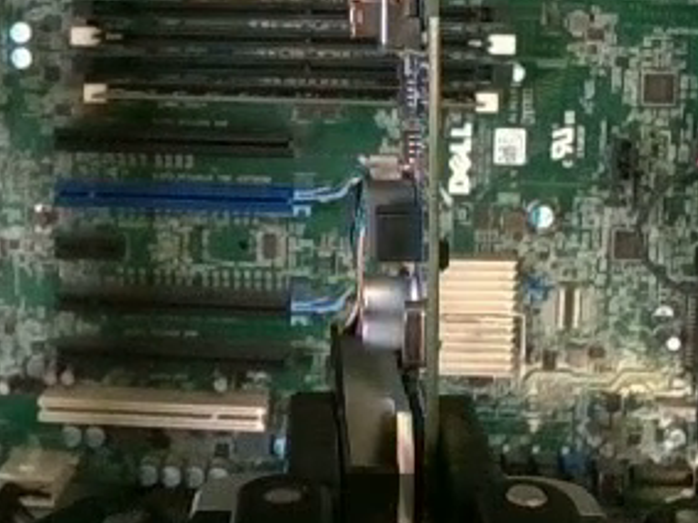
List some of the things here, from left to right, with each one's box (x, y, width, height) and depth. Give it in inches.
blue expansion slot: [54, 180, 242, 37], 13.9 in
beige heat sink: [437, 257, 83, 120], 14.0 in

